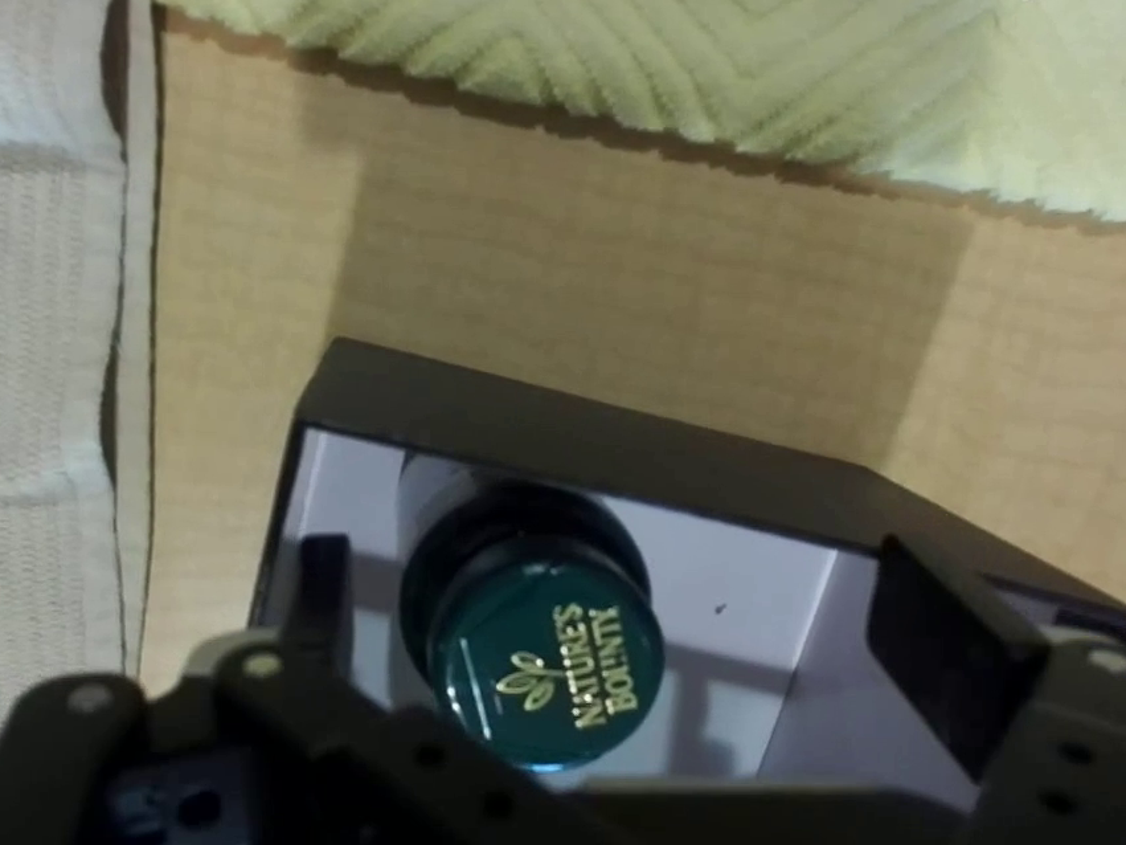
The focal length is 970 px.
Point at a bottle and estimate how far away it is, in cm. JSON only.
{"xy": [529, 631], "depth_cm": 16.1}
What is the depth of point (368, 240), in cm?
25.0
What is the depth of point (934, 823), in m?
0.09
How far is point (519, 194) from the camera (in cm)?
24.9
